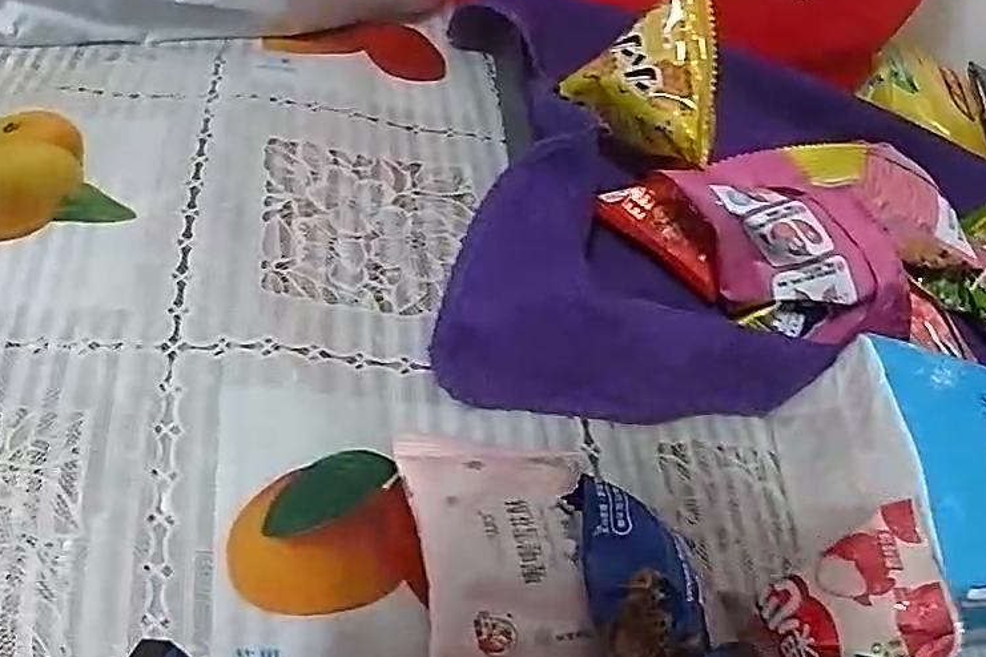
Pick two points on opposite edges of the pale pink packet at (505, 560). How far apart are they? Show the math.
Actual size ≈ 3.6 cm
Edge pixels: (427, 573), (575, 549)
Size in pixels = √((575 − 427)² + (573 − 549)²) = 150 px
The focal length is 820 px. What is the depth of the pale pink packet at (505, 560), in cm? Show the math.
Depth = focal length × actual size ÷ size in pixels = 820 × 3.6 ÷ 150 = 19.7 cm
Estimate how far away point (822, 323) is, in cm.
25.0
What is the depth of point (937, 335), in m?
0.304
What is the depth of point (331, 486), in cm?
21.3
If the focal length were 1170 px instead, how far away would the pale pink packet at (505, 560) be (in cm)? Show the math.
Depth = focal length × actual size ÷ size in pixels = 1170 × 3.6 ÷ 150 = 28.1 cm
